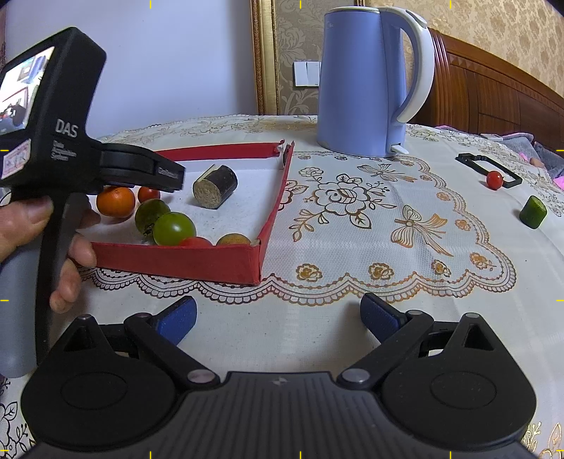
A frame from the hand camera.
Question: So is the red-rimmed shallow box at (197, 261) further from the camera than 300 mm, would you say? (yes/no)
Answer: no

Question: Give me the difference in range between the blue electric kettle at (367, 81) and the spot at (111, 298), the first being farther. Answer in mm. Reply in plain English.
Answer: By about 134 mm.

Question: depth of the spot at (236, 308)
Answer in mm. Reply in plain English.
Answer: The depth is 159 mm.

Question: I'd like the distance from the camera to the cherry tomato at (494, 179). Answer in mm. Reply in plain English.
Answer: Roughly 270 mm.

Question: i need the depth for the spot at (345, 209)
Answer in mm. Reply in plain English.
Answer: That's 243 mm.

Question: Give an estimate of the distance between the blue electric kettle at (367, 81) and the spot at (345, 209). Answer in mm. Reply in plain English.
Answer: That's roughly 198 mm.

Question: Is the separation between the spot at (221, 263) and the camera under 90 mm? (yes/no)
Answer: no

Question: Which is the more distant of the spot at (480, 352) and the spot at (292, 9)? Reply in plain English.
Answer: I think the spot at (292, 9).

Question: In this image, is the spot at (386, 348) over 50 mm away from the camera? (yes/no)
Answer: yes

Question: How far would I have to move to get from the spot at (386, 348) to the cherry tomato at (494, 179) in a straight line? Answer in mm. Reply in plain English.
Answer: Just about 356 mm.

